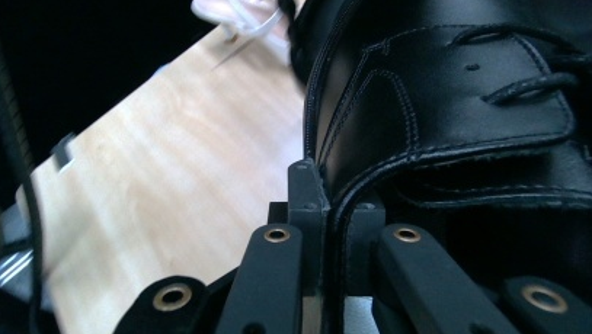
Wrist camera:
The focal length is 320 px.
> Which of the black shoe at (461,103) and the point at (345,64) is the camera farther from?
I'd go with the point at (345,64).
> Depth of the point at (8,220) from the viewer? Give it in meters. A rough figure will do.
Approximately 1.21 meters.
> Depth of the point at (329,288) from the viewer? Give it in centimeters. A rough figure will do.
It's roughly 8 centimeters from the lens.
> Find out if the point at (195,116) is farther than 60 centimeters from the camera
no
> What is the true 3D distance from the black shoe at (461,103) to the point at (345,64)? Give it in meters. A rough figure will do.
I'd say 0.06 meters.
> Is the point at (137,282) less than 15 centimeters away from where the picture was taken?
no
